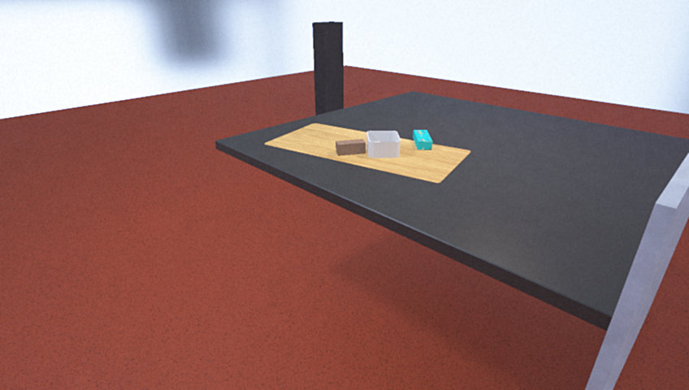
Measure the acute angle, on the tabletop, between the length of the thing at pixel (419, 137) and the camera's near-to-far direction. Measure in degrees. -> 2°
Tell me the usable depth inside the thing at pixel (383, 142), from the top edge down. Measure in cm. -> 4.5 cm
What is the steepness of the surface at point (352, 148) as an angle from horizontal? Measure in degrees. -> 89°
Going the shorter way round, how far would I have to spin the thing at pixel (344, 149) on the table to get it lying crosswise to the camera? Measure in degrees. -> 13°
